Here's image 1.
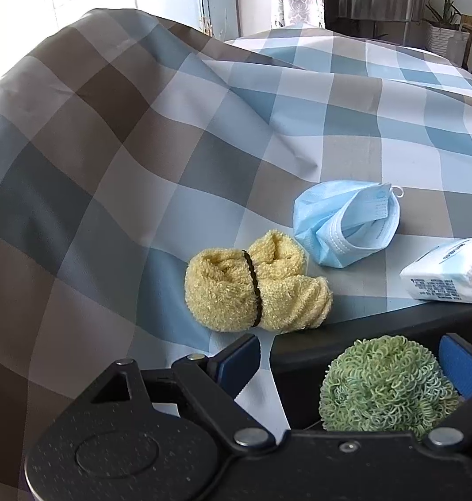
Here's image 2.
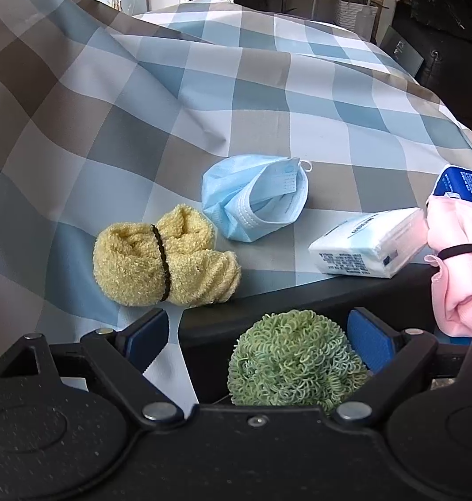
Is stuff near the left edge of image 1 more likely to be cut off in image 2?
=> yes
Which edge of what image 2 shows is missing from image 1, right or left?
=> right
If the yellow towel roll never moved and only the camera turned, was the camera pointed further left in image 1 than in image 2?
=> yes
